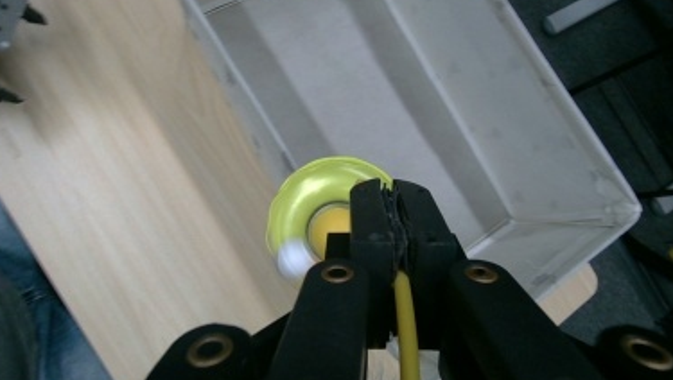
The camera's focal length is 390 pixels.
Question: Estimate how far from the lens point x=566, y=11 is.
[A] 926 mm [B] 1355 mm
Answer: B

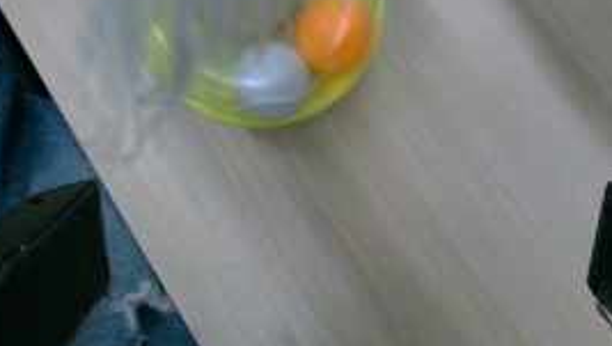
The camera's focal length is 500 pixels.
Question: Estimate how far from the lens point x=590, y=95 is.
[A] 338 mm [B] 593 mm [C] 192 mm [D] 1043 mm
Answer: C

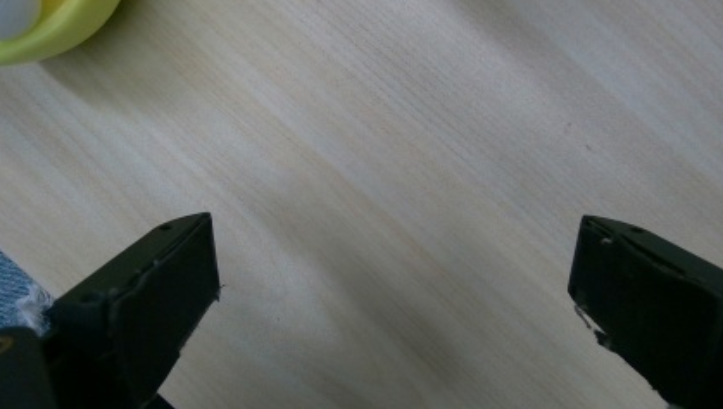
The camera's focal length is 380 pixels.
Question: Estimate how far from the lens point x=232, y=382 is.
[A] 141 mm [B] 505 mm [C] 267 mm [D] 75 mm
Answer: A

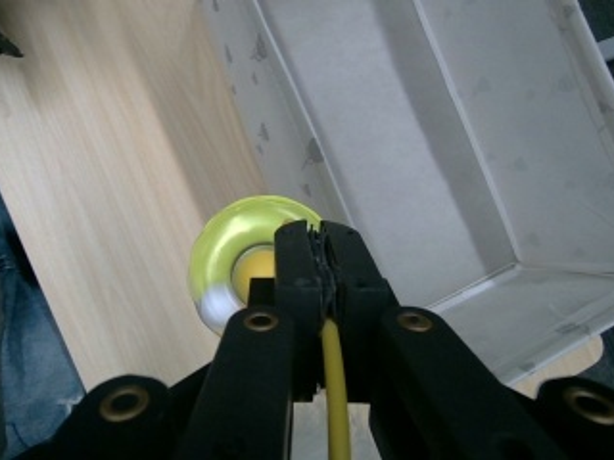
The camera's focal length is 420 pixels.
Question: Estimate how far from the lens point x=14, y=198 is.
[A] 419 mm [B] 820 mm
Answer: A

